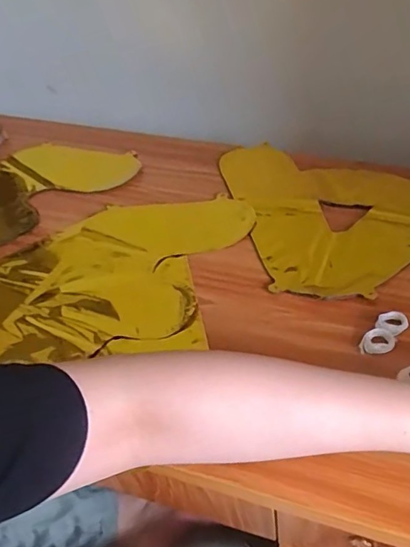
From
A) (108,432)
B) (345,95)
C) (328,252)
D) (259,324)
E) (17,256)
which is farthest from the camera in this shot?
(345,95)

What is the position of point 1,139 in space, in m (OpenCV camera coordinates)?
(-0.334, -0.212, 0.972)

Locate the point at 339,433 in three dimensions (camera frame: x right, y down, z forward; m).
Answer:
(0.101, 0.120, 0.346)

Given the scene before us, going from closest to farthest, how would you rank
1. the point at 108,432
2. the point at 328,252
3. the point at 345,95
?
the point at 108,432 → the point at 328,252 → the point at 345,95

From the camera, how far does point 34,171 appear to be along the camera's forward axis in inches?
34.43

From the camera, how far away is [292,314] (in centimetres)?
54.0

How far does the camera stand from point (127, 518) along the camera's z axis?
634mm

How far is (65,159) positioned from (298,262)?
47.5 cm

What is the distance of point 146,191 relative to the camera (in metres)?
0.79

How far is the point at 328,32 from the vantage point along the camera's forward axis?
2.635 feet

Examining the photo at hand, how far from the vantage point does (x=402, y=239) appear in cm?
60.5

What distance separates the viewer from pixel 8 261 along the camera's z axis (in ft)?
2.25

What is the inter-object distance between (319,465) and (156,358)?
6.47 inches

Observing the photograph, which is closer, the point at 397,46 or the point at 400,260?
the point at 400,260

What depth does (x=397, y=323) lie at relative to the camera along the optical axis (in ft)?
1.65

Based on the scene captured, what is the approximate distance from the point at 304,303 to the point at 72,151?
53.2 centimetres

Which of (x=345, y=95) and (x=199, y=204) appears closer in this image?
(x=199, y=204)

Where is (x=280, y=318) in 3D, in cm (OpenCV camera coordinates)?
(8.6, 5.3, 54.2)

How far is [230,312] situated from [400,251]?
8.64 inches

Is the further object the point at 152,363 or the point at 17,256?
the point at 17,256

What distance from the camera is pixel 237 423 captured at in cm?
34.7

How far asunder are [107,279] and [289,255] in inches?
8.76

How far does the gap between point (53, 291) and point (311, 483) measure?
1.261 feet
